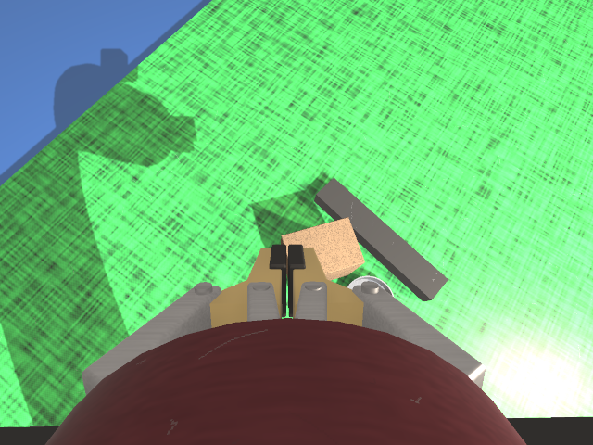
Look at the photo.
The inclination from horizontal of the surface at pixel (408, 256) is 0 degrees.
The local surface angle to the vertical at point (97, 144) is 90 degrees.
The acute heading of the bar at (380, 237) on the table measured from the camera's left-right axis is 44 degrees.
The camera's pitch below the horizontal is 71 degrees.
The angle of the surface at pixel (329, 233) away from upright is 90 degrees.
